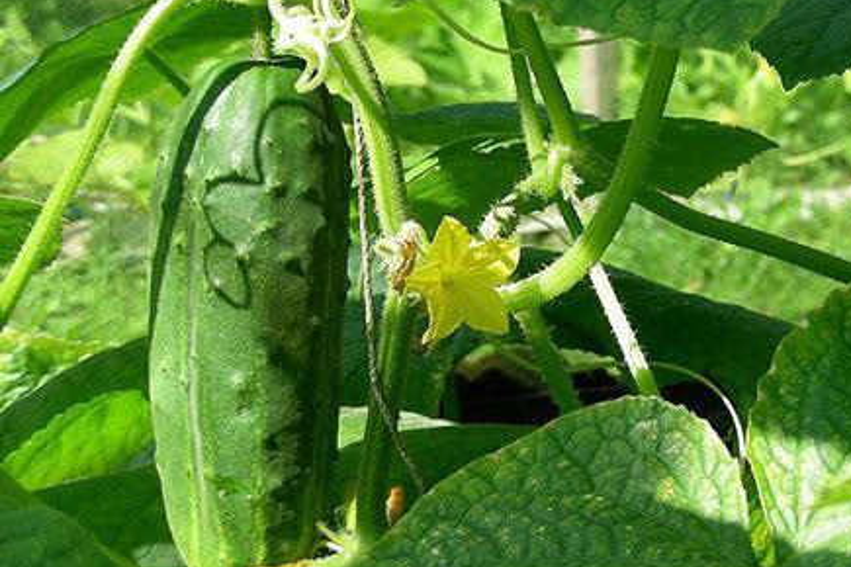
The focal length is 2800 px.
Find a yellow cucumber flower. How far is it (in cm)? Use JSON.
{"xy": [464, 280], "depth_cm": 69.8}
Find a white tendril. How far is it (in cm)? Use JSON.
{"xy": [319, 28], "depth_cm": 69.8}
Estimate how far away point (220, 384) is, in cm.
72.6
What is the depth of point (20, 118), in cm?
87.4
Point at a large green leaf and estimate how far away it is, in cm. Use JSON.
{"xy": [505, 165], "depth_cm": 93.1}
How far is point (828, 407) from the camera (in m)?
0.697
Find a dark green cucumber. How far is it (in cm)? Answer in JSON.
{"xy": [249, 321], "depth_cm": 72.5}
